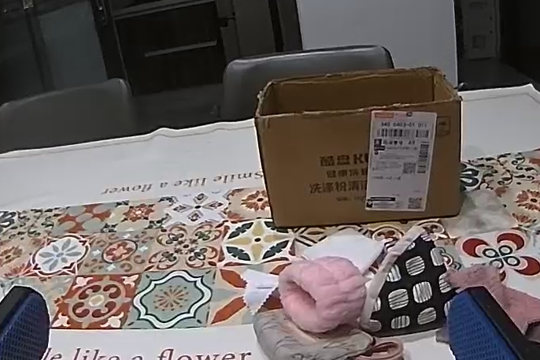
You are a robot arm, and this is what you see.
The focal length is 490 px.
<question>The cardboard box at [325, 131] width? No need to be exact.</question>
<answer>227 mm</answer>
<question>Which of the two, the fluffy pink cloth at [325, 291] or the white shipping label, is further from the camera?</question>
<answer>the white shipping label</answer>
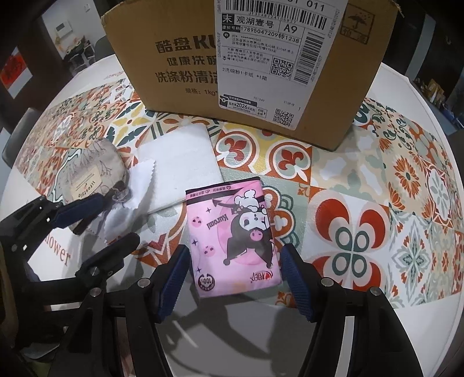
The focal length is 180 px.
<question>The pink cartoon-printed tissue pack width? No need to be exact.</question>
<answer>50 mm</answer>
